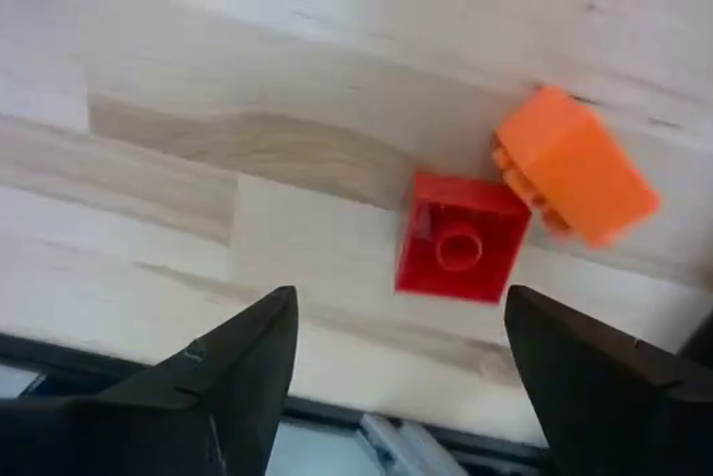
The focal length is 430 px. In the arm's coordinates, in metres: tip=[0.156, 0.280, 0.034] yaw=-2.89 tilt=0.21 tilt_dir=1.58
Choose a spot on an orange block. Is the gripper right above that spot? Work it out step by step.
Orange block: pixel (563, 163)
Where the gripper would land: (410, 256)
Offset right in the picture ~ 0.034 m
Offset up in the picture ~ 0.033 m
Picture right, in the arm's axes = (cos(yaw), sin(yaw)) = (cos(-2.89), sin(-2.89)) = (-0.969, -0.249)
Picture up, in the arm's axes = (-sin(yaw), cos(yaw)) = (0.249, -0.969)
Move = offset right * picture right + offset up * picture up = 0.034 * (-0.969, -0.249) + 0.033 * (0.249, -0.969) = (-0.025, -0.040) m
Goal = tip + move = (0.156, 0.280) + (-0.025, -0.040) = (0.131, 0.240) m
Length of the move = sqrt((-0.025)**2 + (-0.040)**2) = 0.047 m
Lined up (within 0.02 m)? 0.047 >= 0.02, so no
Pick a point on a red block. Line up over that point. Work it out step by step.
Red block: pixel (469, 216)
Where the gripper would land: (410, 256)
Offset right in the picture ~ 0.016 m
Offset up in the picture ~ 0.013 m
Picture right, in the arm's axes = (cos(yaw), sin(yaw)) = (cos(-2.89), sin(-2.89)) = (-0.969, -0.249)
Picture up, in the arm's axes = (-sin(yaw), cos(yaw)) = (0.249, -0.969)
Move = offset right * picture right + offset up * picture up = 0.016 * (-0.969, -0.249) + 0.013 * (0.249, -0.969) = (-0.012, -0.017) m
Goal = tip + move = (0.156, 0.280) + (-0.012, -0.017) = (0.144, 0.263) m
Length of the move = sqrt((-0.012)**2 + (-0.017)**2) = 0.021 m
Already lined up (within 0.02 m)? 0.021 >= 0.02, so no
